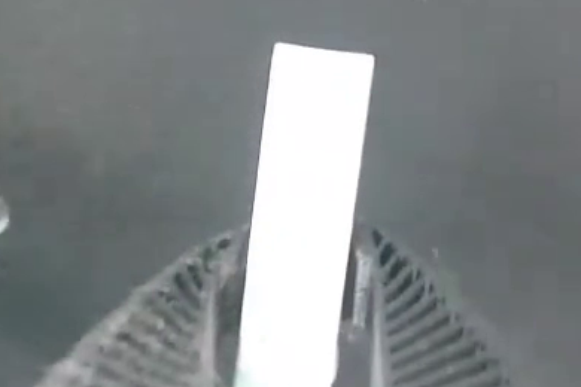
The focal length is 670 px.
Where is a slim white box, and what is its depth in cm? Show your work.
Position in the image: (310, 136)
Edge pixels: (250, 230), (351, 243)
Span in pixels = sqrt((351 - 250)^2 + (243 - 230)^2) = 102 px
True span: about 1.8 cm
Depth = focal length * true span / span in pixels = 670 * 1.8 / 102 = 11.8 cm
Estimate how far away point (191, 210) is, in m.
0.238
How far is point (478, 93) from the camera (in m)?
0.251
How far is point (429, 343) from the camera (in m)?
0.098
